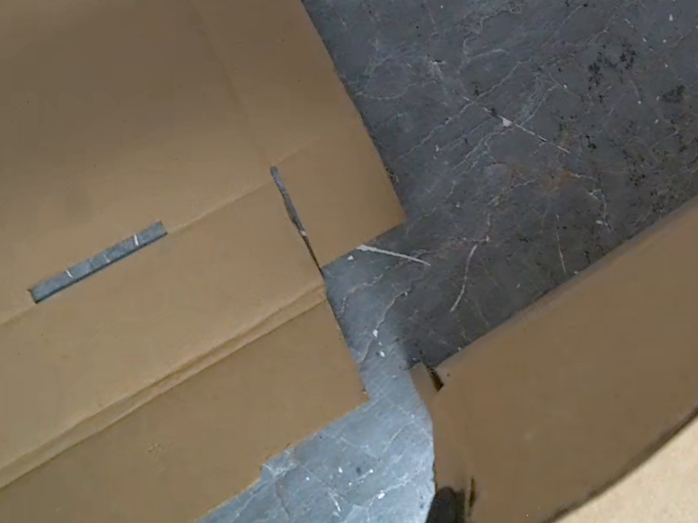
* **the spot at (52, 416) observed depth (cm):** 28.1
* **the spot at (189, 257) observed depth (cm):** 27.6
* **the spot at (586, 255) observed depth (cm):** 27.4
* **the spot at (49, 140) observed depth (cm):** 27.6
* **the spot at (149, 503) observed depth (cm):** 25.9
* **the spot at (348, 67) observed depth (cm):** 27.2
